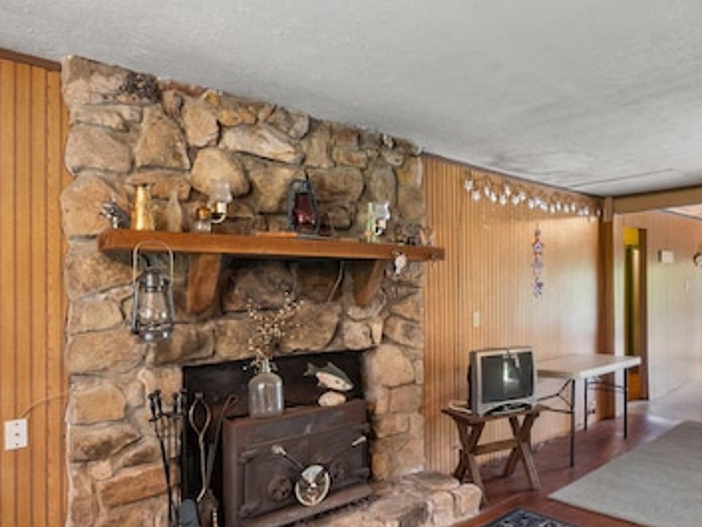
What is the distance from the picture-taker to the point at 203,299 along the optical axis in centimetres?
274

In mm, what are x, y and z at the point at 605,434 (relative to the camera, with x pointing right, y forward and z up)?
(2348, 4761, -1584)

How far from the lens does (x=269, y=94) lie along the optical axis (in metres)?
2.96

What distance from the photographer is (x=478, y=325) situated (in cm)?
418

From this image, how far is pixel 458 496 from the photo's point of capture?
10.2 feet

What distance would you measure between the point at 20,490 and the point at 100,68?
176cm

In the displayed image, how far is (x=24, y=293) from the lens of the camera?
8.46ft

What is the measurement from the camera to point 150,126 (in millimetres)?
2771

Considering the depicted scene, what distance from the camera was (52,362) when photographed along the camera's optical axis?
2.61 metres

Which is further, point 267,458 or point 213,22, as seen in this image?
point 267,458

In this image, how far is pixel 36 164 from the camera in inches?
104

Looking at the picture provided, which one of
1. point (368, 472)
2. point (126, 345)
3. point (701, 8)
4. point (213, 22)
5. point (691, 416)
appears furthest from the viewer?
point (691, 416)

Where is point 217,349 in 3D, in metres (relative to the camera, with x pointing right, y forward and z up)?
(-0.61, 2.87, -0.42)

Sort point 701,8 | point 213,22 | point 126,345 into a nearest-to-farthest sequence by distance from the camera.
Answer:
point 701,8 < point 213,22 < point 126,345

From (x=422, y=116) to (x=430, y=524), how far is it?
7.40 feet

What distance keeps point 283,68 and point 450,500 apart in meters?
2.39

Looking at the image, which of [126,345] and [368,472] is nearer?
[126,345]

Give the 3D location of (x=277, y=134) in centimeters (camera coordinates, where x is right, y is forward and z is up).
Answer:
(-34, 308, 65)

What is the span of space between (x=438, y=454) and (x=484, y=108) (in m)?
2.35

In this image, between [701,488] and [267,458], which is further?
[701,488]

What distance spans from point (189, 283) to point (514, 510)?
225 centimetres

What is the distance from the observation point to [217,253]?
2593mm

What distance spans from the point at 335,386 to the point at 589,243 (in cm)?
334
